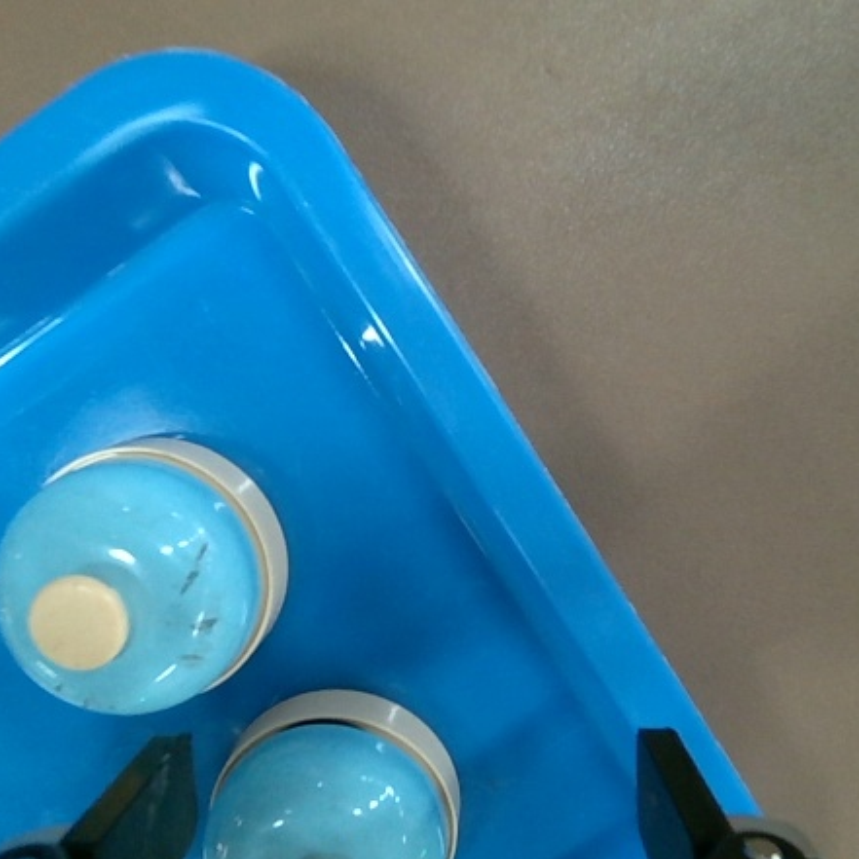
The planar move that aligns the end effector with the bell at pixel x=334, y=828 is 2 cm left and 2 cm down.
